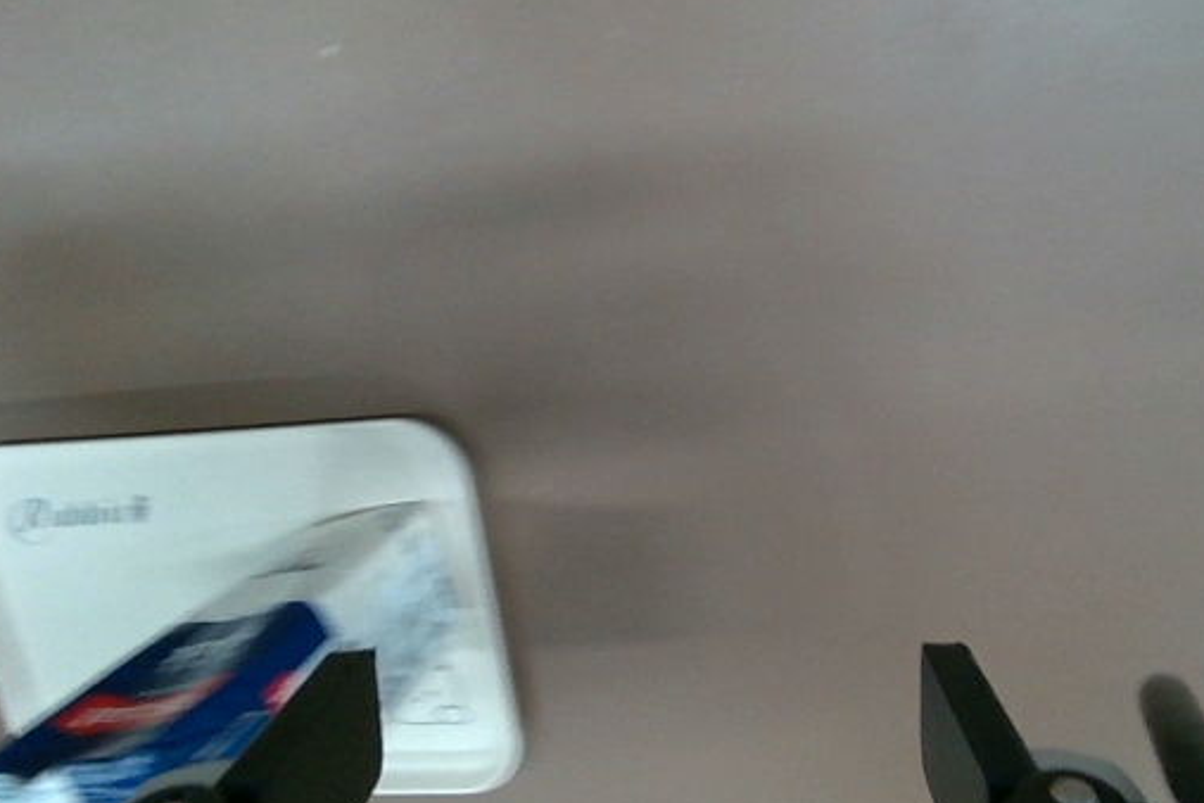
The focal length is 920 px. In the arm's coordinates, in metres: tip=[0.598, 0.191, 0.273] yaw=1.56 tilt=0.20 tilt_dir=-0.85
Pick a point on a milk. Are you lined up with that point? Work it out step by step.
Milk: pixel (160, 692)
Where the gripper would land: (769, 310)
Gap right in the picture ≈ -0.203 m
Gap up in the picture ≈ -0.104 m
Picture right, in the arm's axes = (cos(yaw), sin(yaw)) = (cos(1.56), sin(1.56)) = (0.011, 1.000)
Picture up, in the arm's axes = (-sin(yaw), cos(yaw)) = (-1.000, 0.011)
Move = gap right × picture right + gap up × picture up = -0.203 × (0.011, 1.000) + (-0.104) × (-1.000, 0.011) = (0.102, -0.204) m
New position = tip + move = (0.598, 0.191) + (0.102, -0.204) = (0.700, -0.013) m
Length of the move = √(0.102² + (-0.204)²) = 0.228 m
Lined up (within 0.02 m)? 0.228 ≥ 0.02, so no
